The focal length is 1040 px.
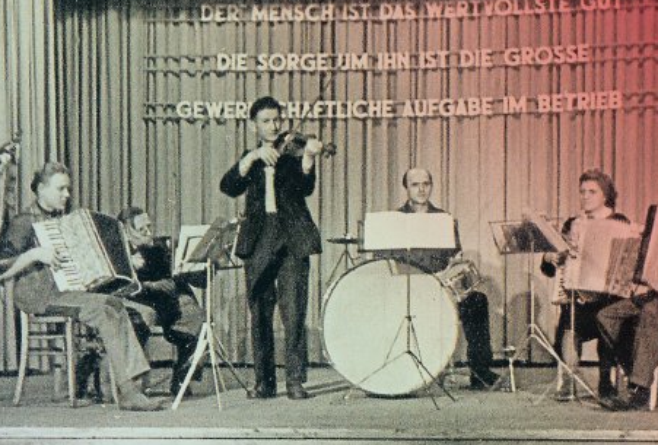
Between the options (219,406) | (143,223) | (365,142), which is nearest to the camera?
(219,406)

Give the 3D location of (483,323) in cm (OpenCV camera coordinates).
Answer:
(102, 67, 689)

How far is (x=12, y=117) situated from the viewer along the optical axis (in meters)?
7.61

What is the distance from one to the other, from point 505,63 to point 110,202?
3226mm

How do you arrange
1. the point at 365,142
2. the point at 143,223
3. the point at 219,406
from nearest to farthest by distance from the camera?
1. the point at 219,406
2. the point at 143,223
3. the point at 365,142

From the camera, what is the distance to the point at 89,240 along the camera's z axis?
5.91 metres

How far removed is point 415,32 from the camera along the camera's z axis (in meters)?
8.05

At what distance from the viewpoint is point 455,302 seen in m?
6.18

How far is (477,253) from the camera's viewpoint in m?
7.97

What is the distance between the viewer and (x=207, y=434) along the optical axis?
5080 mm

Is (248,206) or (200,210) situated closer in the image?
(248,206)

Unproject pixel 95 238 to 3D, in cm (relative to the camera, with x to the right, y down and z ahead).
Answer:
(-133, 9, 592)

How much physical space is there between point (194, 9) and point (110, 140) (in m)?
1.22

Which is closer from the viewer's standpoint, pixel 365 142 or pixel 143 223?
pixel 143 223

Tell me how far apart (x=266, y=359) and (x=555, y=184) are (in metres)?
2.95

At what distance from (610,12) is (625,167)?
1.16 metres

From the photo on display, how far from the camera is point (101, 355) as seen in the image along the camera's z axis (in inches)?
248

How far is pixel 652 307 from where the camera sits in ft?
18.7

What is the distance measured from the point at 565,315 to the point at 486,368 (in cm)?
82

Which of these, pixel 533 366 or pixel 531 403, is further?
pixel 533 366

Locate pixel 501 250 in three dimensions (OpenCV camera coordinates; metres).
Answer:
(1.04, 0.17, 6.32)

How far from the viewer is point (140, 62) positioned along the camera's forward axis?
26.8ft

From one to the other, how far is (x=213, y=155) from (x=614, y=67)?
10.2 feet
